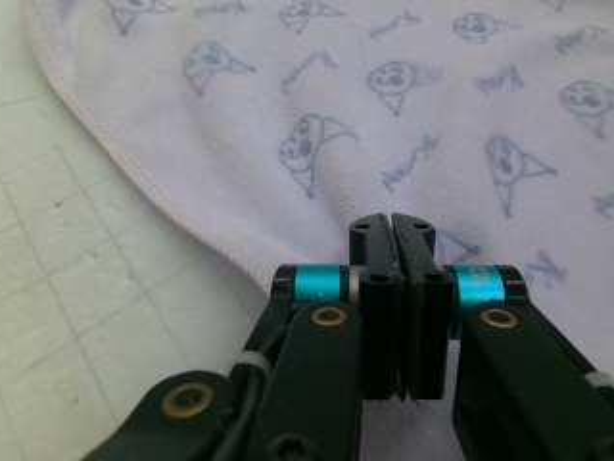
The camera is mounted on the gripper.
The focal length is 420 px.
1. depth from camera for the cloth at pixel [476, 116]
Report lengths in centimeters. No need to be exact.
Close to 15 centimeters.
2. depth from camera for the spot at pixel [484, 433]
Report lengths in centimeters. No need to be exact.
Close to 7 centimeters.
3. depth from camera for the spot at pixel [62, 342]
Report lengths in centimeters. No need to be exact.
Close to 12 centimeters.
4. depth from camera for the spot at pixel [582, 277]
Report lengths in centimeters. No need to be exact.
Close to 11 centimeters.
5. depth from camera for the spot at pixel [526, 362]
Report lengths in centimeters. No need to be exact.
Close to 6 centimeters.
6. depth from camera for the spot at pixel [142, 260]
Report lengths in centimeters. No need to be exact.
Close to 13 centimeters.
